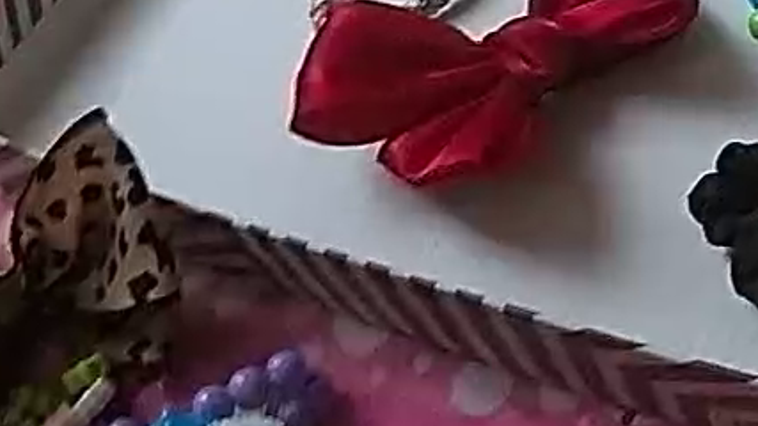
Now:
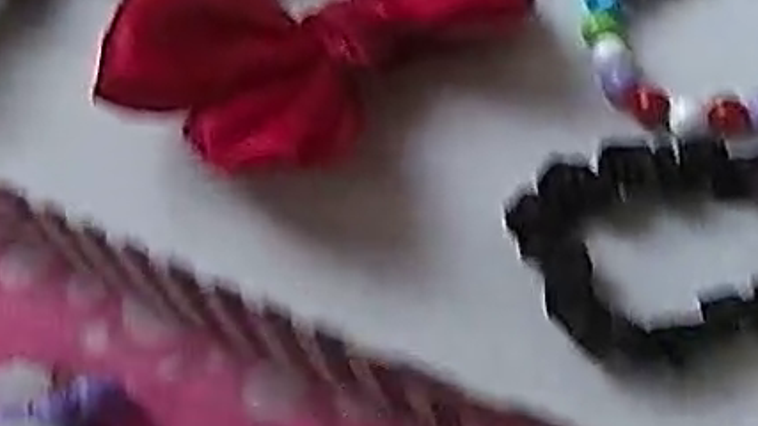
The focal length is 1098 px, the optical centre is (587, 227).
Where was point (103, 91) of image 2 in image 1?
[299, 126]
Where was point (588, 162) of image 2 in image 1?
out of view
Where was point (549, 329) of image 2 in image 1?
[736, 302]
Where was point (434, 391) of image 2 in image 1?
[629, 372]
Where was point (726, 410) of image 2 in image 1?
out of view
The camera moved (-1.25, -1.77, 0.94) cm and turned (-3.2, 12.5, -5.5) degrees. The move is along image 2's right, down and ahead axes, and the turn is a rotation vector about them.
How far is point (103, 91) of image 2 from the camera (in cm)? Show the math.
Match in image 1: (299, 126)
Lens distortion: too large to triangulate
Depth ≈ 23.7 cm
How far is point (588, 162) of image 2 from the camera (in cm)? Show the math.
Match in image 1: out of view, so can't triangulate
Depth ≈ 25.0 cm
